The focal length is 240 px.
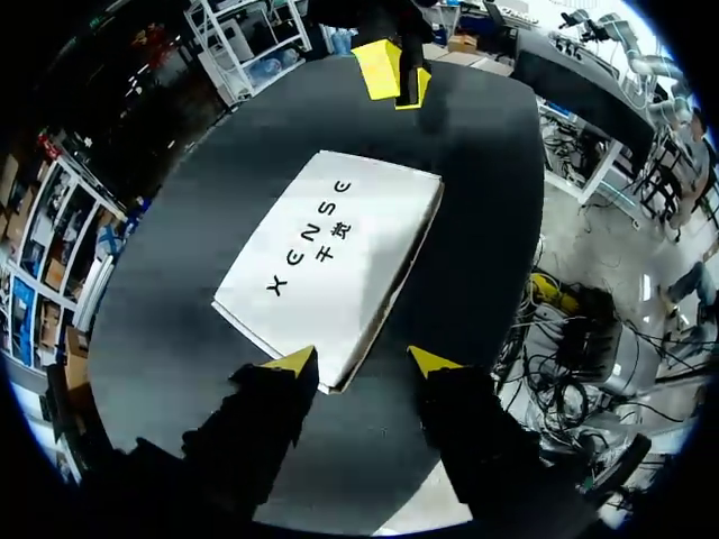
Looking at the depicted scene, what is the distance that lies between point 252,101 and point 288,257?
56.8 centimetres

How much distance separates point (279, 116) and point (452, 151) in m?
0.339

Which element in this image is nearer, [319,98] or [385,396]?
[385,396]

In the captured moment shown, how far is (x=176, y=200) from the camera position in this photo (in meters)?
0.351

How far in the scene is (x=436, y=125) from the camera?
0.928ft

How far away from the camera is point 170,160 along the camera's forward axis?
7.417 feet

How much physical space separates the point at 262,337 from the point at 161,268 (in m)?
0.277

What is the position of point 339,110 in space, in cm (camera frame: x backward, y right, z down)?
(-34.2, -3.7, -26.1)

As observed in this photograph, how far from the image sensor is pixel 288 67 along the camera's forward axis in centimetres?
227.5

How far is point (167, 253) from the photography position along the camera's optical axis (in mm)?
292

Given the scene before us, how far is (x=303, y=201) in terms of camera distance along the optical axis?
210 mm

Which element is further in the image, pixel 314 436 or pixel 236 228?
pixel 236 228

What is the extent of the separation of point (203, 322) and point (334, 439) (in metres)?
0.191

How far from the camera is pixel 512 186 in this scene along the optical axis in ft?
0.726

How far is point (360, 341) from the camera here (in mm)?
155

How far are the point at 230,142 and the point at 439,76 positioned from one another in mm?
449

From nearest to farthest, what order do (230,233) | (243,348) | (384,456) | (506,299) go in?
(384,456)
(506,299)
(243,348)
(230,233)

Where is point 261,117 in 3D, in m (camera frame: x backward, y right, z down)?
(-0.405, -0.215, -0.314)

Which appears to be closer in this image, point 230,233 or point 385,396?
point 385,396

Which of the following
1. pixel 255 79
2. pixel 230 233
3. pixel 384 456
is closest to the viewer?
pixel 384 456

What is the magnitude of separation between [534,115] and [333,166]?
1.229 ft

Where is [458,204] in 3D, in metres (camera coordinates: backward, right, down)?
(-0.224, 0.100, -0.061)

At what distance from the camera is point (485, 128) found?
26.7cm
